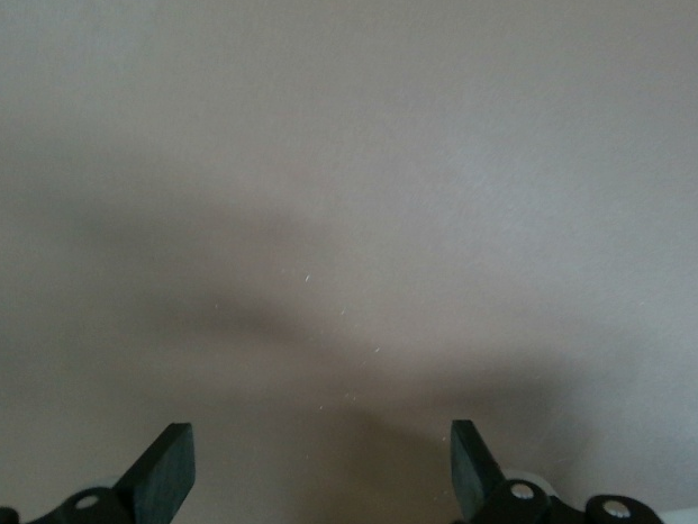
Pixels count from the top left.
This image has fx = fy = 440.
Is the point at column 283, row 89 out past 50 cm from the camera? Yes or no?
no

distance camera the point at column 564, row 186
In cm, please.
Depth: 26.6 cm.

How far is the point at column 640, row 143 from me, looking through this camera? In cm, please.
Roughly 26.4 cm.

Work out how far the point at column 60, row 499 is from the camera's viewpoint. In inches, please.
11.3 in from the camera.

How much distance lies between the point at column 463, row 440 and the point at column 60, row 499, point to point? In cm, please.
Roughly 29.4 cm in a straight line.

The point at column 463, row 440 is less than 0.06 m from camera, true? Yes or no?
no

